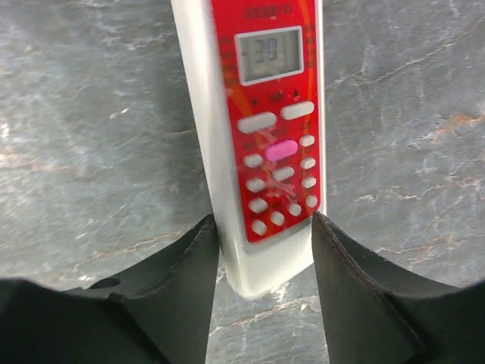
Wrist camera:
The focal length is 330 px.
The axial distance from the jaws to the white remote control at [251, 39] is 0.023 m.
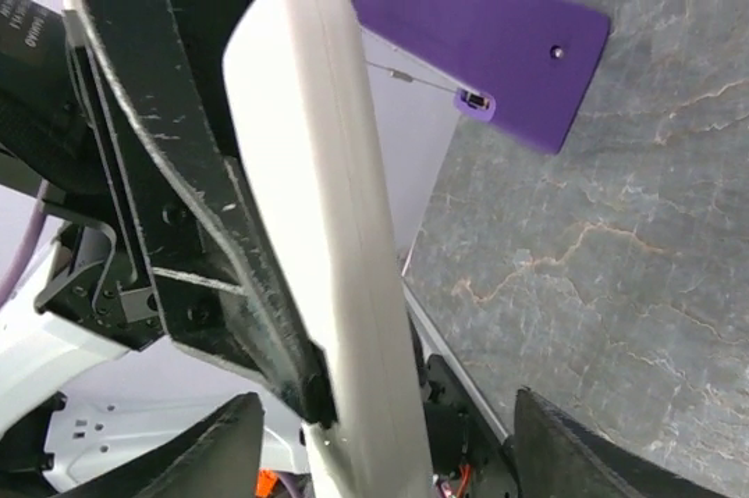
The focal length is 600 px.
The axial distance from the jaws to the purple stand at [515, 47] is 0.359 m.
